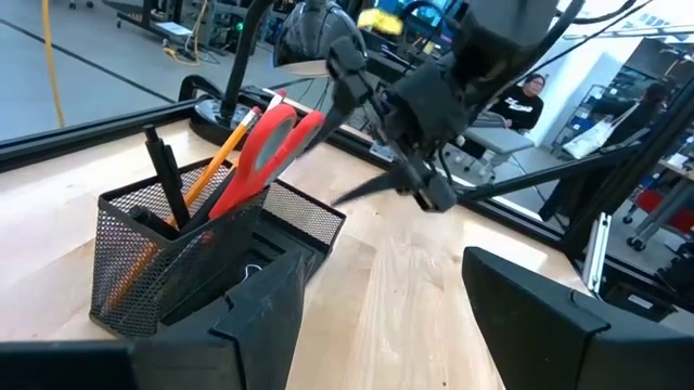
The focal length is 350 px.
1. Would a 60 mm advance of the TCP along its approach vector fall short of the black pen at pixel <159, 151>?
yes
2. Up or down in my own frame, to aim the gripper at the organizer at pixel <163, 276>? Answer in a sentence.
Move down.
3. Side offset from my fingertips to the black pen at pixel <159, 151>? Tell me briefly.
About 127 mm to the left, I think.
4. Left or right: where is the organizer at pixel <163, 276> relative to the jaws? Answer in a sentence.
It's left for the organizer at pixel <163, 276>.
